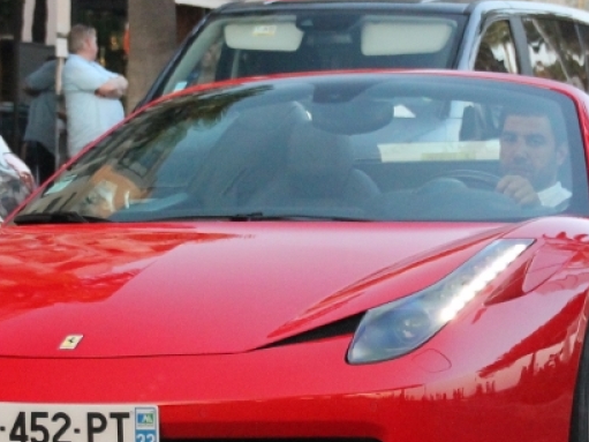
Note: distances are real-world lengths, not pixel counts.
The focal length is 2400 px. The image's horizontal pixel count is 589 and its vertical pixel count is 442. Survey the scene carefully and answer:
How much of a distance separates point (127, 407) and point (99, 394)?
0.07m

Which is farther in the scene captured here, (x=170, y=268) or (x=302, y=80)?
(x=302, y=80)

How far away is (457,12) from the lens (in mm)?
11786

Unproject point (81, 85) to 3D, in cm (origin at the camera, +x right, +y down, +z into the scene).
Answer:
(-146, -92, 1647)

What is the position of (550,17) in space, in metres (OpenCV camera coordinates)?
(1.38, -1.09, 12.98)

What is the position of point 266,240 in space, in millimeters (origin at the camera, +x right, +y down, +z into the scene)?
(-65, 46, 5678)

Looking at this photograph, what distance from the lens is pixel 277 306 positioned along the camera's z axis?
5231 millimetres

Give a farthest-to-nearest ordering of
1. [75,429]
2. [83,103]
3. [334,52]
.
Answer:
[83,103], [334,52], [75,429]

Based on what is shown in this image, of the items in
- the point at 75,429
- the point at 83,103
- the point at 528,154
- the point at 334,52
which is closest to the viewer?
the point at 75,429

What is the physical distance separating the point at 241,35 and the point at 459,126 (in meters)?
5.70

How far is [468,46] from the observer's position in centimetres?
1156

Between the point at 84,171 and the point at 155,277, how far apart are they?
116 centimetres

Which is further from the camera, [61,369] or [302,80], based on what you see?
[302,80]

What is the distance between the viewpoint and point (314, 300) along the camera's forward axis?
206 inches

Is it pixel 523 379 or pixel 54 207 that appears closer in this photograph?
pixel 523 379

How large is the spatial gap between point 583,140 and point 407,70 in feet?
1.96

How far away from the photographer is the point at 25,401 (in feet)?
16.6

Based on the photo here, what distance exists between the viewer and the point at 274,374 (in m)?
5.03

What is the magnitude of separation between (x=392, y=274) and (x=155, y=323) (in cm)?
54

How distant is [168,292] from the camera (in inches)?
211

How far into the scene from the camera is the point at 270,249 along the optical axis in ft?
18.3

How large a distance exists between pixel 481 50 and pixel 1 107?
1536 cm

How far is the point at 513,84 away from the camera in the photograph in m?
6.57
